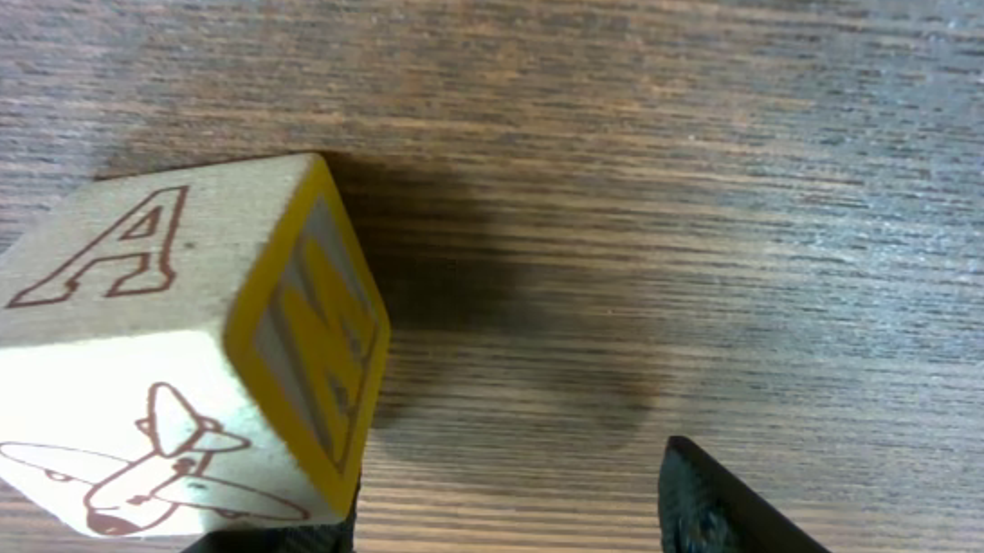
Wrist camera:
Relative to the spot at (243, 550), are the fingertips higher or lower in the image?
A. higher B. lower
A

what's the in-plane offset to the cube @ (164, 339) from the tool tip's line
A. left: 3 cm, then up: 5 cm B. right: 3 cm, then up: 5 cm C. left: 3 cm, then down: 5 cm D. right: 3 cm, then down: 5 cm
A

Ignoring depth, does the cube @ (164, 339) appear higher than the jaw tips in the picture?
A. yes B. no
A

